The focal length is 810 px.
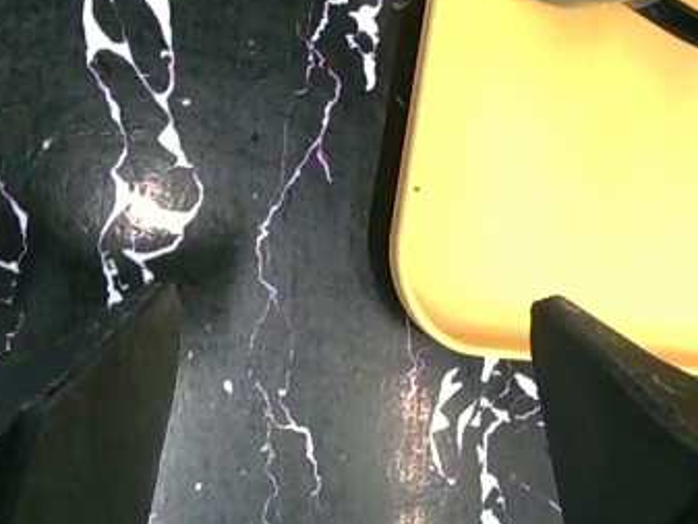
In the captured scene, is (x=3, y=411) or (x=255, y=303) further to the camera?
(x=255, y=303)

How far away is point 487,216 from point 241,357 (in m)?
0.095

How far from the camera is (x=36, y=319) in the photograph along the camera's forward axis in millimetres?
217

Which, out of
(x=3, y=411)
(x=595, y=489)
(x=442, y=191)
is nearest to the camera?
(x=3, y=411)

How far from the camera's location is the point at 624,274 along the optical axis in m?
0.302

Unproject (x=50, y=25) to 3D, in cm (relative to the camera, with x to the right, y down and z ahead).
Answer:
(-7.9, -6.3, 21.1)

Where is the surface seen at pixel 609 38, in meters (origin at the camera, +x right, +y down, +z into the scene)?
(0.096, -0.083, 0.290)

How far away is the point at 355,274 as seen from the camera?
25.6cm

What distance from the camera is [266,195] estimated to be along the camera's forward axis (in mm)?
241

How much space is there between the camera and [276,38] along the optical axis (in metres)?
0.238

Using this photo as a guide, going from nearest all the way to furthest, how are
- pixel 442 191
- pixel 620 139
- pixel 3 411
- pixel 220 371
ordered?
pixel 3 411
pixel 220 371
pixel 442 191
pixel 620 139

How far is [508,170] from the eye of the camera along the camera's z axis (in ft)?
0.903

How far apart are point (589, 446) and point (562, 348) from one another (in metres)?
0.019

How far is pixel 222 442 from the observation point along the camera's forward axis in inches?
9.54

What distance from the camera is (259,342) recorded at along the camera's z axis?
0.803ft

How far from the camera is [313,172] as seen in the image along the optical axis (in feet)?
0.811

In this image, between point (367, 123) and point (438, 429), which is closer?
point (367, 123)

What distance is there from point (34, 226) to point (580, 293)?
0.186m

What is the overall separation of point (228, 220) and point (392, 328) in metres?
0.065

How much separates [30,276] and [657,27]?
0.238 meters

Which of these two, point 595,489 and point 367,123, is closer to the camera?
point 595,489

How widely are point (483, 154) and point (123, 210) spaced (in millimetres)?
119

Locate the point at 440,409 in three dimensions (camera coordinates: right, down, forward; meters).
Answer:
(0.031, 0.049, 0.274)
